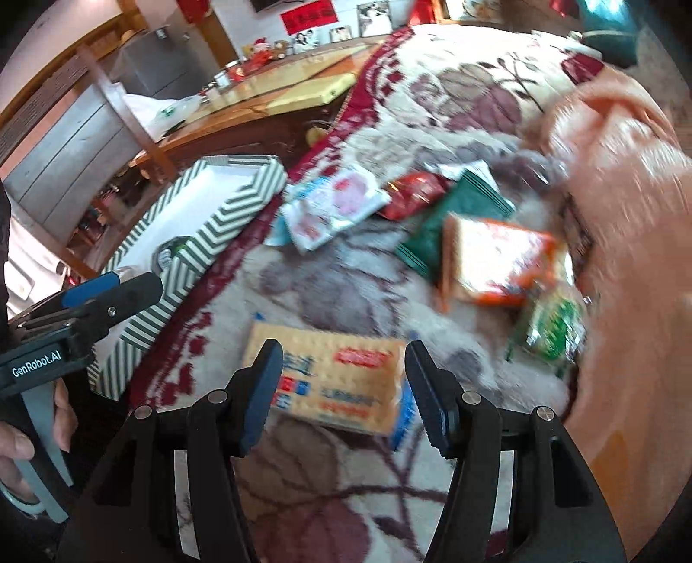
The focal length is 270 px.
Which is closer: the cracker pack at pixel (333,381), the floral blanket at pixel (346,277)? cracker pack
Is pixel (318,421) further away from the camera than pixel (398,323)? Nope.
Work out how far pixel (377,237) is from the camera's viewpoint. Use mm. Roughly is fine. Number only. 216
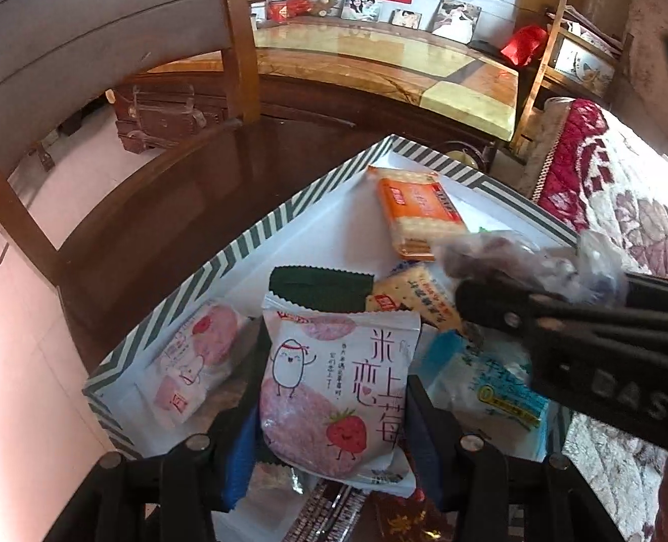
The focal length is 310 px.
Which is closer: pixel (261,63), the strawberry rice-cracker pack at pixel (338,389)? strawberry rice-cracker pack at pixel (338,389)
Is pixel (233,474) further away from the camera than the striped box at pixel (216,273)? Nope.
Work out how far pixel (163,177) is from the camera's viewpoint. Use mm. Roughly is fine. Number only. 296
